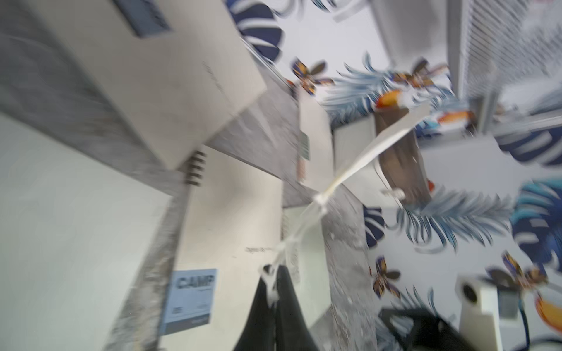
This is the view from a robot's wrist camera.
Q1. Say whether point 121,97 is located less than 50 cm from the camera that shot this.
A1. Yes.

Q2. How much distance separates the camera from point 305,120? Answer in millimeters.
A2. 537 mm from the camera.

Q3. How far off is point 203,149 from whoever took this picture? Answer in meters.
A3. Looks like 0.276 m.

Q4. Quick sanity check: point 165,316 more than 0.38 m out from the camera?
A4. No.

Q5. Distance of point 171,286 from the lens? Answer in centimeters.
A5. The depth is 21.5 cm.

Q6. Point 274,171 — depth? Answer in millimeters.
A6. Around 397 mm.

